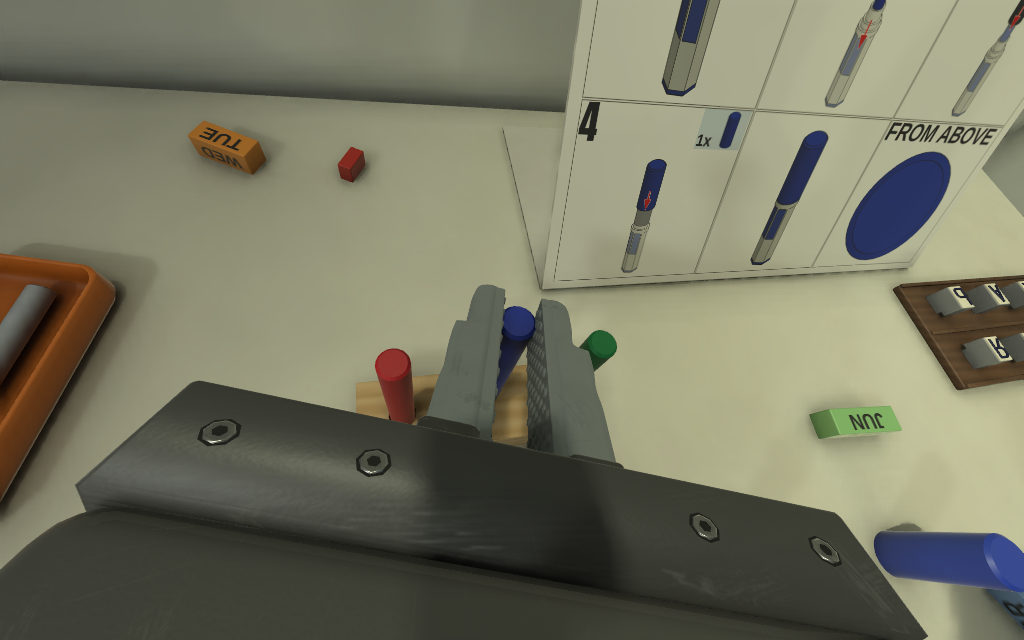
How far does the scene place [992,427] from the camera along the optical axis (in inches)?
14.43

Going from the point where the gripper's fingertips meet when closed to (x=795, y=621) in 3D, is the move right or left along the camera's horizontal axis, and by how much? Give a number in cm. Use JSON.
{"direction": "right", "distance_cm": 3.7}

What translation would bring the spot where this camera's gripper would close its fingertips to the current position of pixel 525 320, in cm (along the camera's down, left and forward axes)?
(0.2, -0.3, -1.0)

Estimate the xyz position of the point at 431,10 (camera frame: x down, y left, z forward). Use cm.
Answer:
(-26.6, 6.9, 34.8)

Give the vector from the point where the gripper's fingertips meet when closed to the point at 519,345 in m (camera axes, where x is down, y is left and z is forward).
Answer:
(0.011, -0.001, -0.008)

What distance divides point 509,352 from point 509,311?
1.7 cm

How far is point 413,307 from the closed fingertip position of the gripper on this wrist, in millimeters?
173

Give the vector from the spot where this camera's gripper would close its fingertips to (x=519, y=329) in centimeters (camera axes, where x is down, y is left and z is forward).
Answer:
(0.5, -0.1, -1.2)

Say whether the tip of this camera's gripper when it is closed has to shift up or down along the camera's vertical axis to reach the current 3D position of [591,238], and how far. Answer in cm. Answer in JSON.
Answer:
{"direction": "up", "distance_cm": 6.2}

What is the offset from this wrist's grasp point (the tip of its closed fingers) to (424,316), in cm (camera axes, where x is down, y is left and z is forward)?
(-0.1, 6.8, 15.3)

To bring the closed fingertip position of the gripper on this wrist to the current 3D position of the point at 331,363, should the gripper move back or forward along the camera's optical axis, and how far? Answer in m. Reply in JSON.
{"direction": "forward", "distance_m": 0.124}

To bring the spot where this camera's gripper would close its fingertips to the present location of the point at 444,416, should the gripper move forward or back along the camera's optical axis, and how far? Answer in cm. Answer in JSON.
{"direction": "back", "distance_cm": 6.8}

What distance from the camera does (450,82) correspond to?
40.9 cm

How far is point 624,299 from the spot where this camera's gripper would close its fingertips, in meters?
0.219

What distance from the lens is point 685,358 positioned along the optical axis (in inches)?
13.19

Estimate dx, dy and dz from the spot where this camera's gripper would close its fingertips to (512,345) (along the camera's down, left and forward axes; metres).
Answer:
(0.011, 0.002, -0.008)

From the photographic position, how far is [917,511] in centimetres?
31.5

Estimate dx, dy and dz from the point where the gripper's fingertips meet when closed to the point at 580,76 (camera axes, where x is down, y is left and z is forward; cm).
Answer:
(-14.8, -4.0, 9.6)

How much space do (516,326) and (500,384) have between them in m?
0.054
